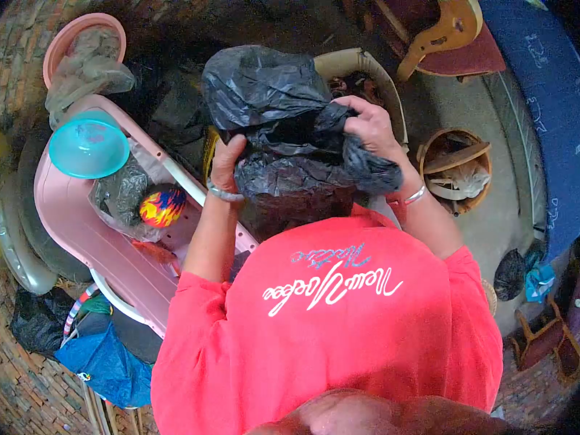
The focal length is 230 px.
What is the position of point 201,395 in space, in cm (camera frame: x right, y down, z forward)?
(-7.8, 16.3, 14.5)

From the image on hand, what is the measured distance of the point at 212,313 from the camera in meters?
0.242

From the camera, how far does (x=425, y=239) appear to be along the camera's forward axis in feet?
0.888

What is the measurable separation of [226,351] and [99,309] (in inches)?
45.05

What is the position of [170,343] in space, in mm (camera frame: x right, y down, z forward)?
(-137, 147, 204)

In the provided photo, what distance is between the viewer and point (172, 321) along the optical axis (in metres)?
0.240

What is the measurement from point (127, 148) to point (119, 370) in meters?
1.168

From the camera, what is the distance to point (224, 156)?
0.981ft

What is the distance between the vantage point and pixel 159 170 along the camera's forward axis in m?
0.767

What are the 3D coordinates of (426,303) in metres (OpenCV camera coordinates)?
(0.140, 0.085, 0.184)

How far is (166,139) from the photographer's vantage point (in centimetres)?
79.9

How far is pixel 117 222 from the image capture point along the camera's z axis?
74.2cm

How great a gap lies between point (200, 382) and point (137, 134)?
711 mm

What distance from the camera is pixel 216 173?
32.0 centimetres

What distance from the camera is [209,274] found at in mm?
338
